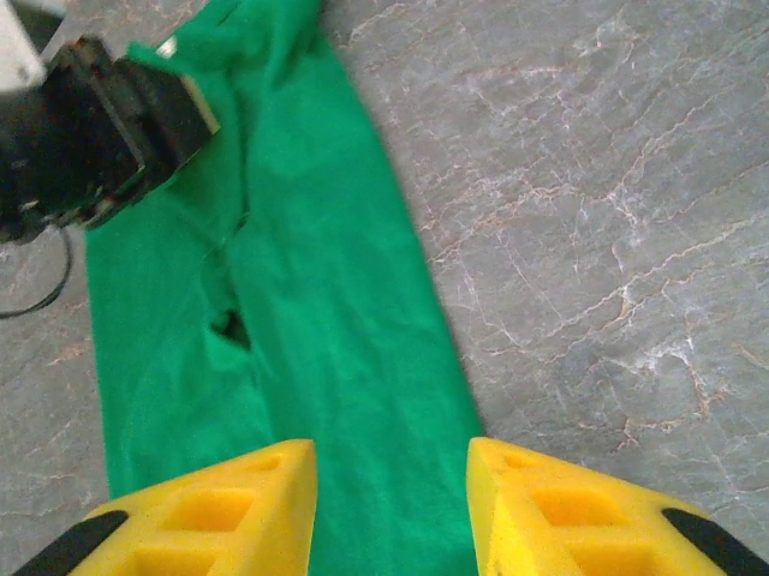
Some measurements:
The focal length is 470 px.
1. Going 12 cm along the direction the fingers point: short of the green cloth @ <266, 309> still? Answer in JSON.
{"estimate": true}
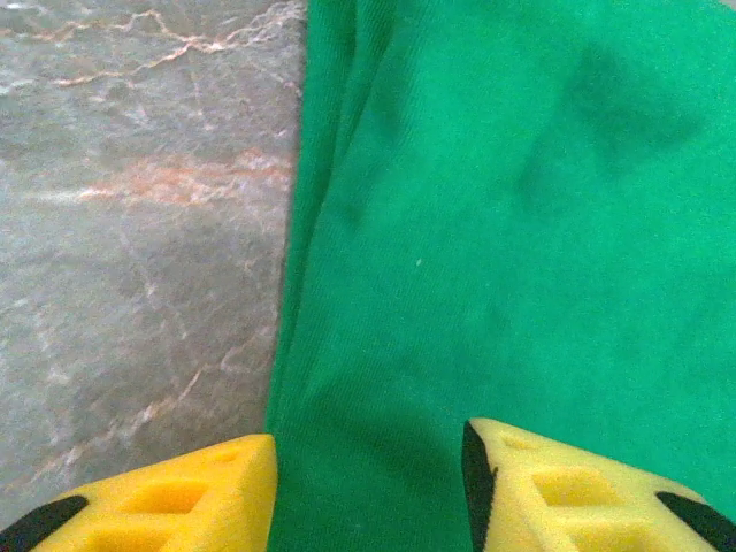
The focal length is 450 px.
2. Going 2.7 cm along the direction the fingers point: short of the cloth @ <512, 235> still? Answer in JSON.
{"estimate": true}
